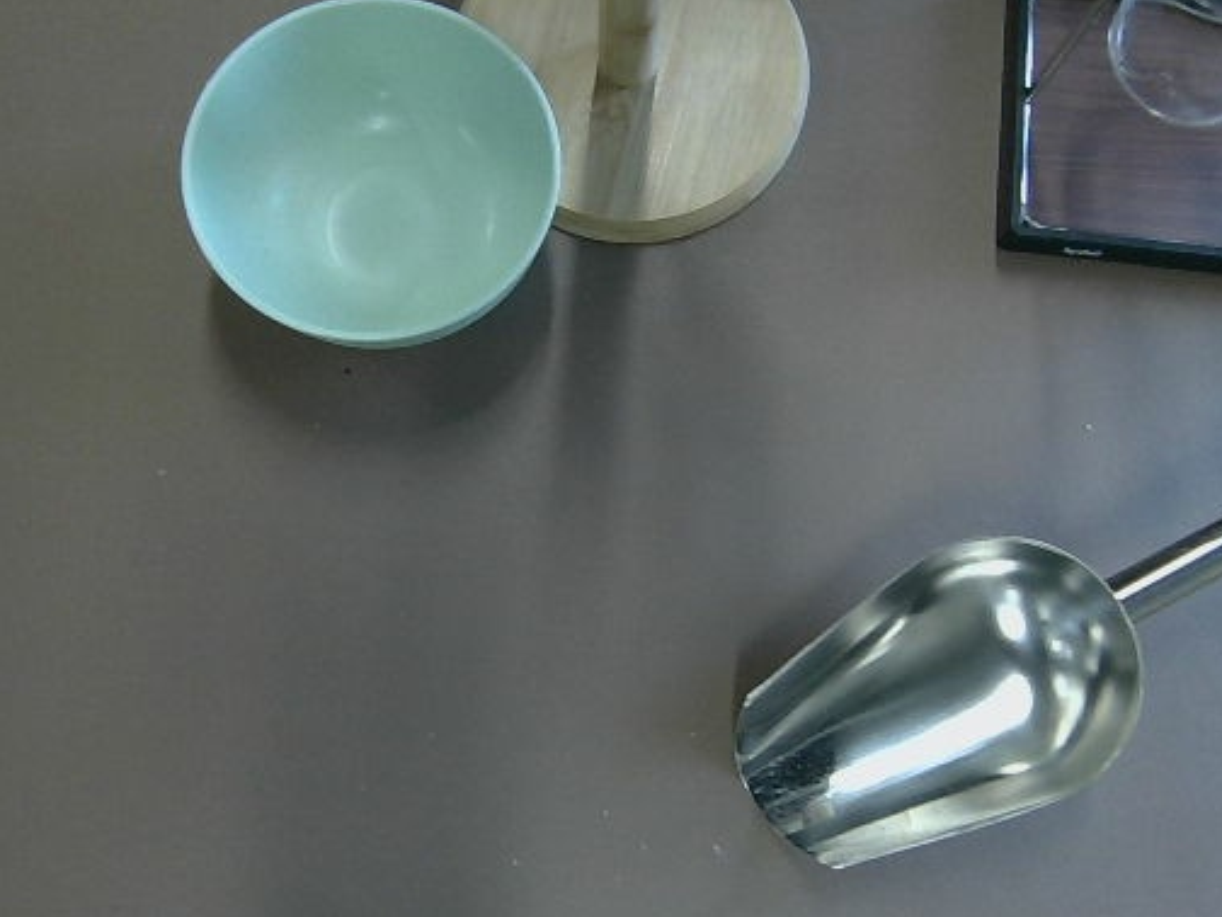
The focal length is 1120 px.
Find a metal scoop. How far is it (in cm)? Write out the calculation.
Position in the image: (944, 709)
Edge pixels: (1010, 536), (1096, 771)
Size in pixels = sqrt((1096 - 1010)^2 + (771 - 536)^2) = 250 px
Real size ≈ 8.9 cm
Depth = focal length * real size / size in pixels = 1120 * 8.9 / 250 = 39.9 cm
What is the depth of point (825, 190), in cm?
47.5
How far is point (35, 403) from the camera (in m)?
0.438
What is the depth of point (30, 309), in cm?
44.5
